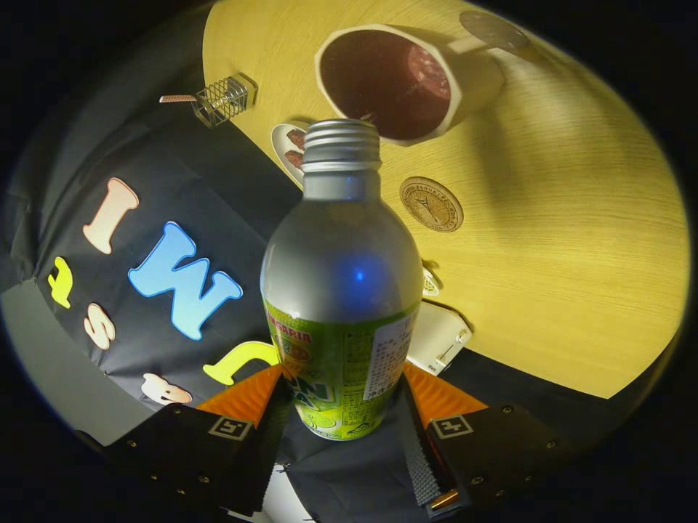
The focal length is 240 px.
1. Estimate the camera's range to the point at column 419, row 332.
Approximately 0.458 metres.
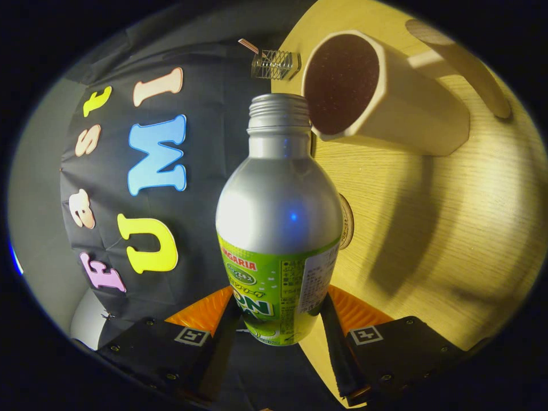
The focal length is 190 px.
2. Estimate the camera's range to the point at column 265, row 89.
Approximately 0.617 metres.
